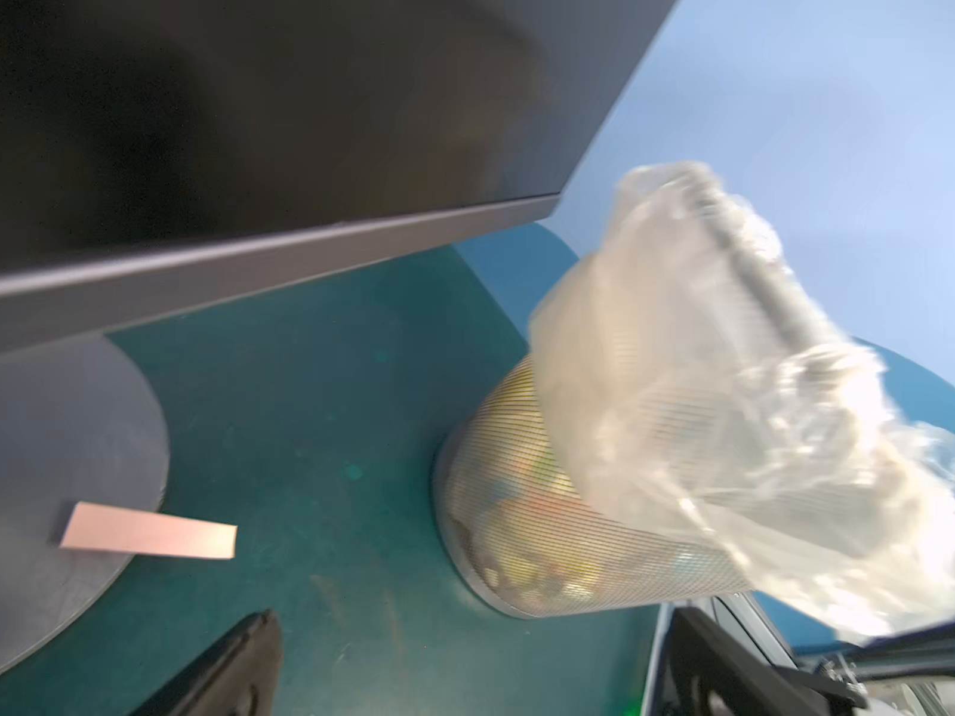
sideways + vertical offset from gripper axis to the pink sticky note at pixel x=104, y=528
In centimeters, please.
18.5 left, then 6.2 down
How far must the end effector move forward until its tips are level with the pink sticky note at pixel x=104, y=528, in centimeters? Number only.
8.3
